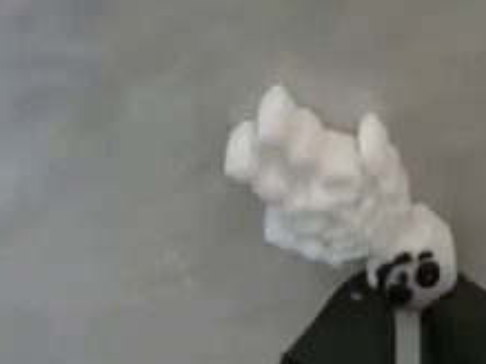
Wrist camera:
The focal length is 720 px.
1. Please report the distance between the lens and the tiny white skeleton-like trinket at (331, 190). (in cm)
8.0
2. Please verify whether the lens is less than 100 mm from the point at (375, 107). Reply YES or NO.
YES
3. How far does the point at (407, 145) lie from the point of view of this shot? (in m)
0.082
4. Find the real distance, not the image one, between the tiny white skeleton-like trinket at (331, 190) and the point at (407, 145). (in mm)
10
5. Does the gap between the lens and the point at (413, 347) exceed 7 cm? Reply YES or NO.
YES
